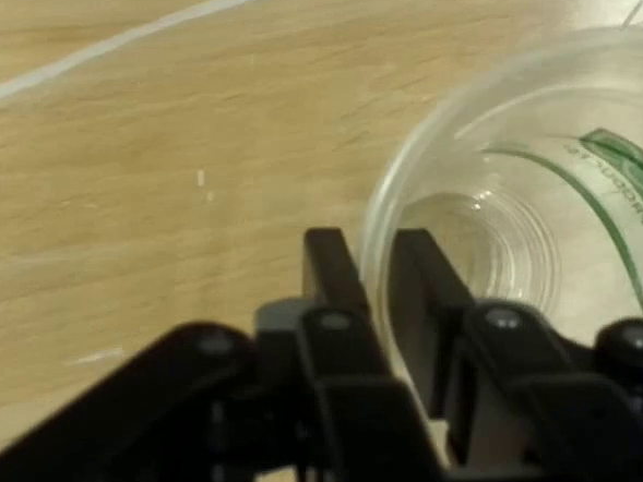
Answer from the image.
Operator: Any idea how far the surface at [438, 345] is from the surface at [642, 351]? [centimetres]
Robot: 3.0
Operator: I need to know: is the surface at [642, 351] over 20 cm from the camera?
Robot: Nope
Operator: the depth at the surface at [468, 347]? [centimetres]
Robot: 12.1
